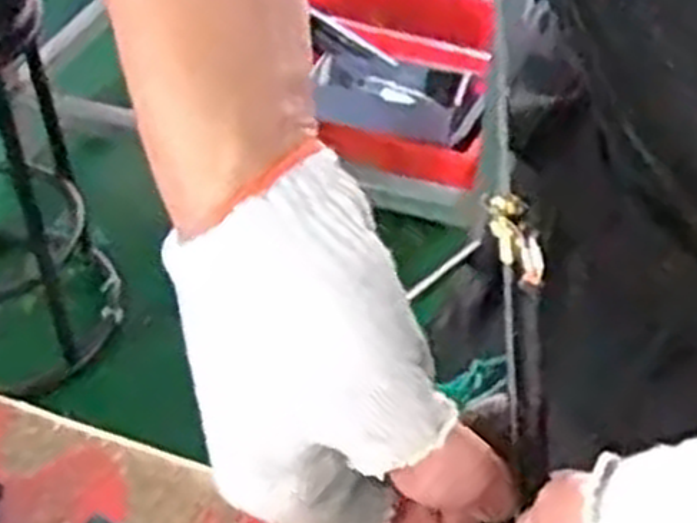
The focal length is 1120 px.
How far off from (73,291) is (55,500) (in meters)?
1.147

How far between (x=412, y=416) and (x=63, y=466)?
0.288 m

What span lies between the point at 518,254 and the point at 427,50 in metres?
1.479

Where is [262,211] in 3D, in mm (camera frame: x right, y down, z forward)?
(-25, -15, 325)

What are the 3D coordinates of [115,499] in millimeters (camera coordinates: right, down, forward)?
(-114, 116, 538)

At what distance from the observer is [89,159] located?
75.76 inches

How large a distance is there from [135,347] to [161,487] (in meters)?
1.128

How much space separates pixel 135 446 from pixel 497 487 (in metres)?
0.274

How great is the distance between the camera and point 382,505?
1.156 feet

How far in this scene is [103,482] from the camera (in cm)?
54.6

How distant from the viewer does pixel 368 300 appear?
32.3 centimetres

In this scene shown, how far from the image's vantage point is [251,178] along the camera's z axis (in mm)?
329

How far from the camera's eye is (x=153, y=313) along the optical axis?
168.4 centimetres

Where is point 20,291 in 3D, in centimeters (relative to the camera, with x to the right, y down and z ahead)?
(-47.9, 4.4, 159.3)

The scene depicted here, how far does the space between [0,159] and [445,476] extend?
1567 millimetres

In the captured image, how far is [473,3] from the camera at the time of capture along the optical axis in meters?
2.175

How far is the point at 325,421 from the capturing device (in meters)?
0.325

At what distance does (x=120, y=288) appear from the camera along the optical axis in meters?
1.694
